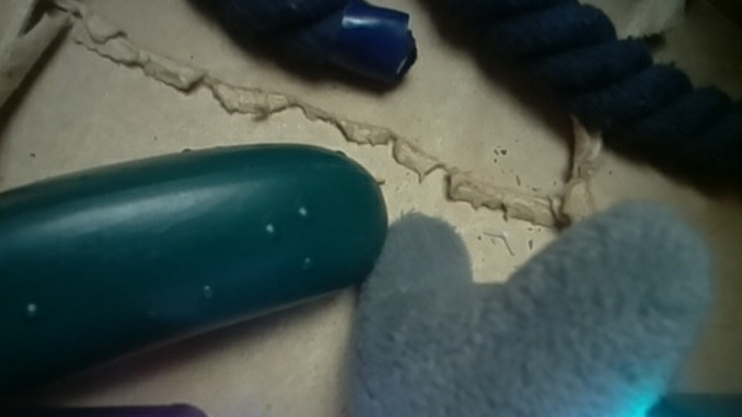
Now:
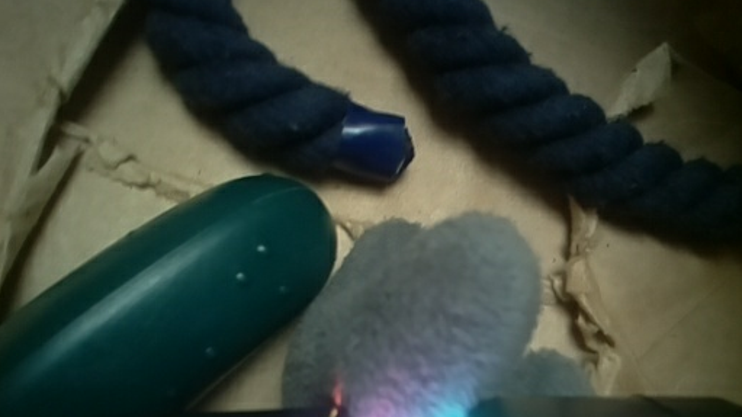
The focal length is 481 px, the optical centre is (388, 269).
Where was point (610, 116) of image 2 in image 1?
[621, 35]
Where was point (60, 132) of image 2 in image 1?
[51, 4]
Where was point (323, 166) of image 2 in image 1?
[320, 58]
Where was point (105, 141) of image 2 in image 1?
[95, 15]
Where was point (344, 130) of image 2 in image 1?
[345, 19]
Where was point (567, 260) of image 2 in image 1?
[567, 183]
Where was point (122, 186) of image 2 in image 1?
[110, 63]
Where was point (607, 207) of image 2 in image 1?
[612, 127]
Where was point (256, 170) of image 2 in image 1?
[250, 60]
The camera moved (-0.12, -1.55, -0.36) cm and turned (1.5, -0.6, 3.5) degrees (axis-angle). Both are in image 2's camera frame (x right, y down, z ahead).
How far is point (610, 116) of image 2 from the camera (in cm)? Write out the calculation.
Match in image 1: (621, 35)
Lens distortion: too large to triangulate
Depth ≈ 10.4 cm
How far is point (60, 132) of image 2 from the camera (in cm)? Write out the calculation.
Match in image 1: (51, 4)
Lens distortion: too large to triangulate
Depth ≈ 8.1 cm
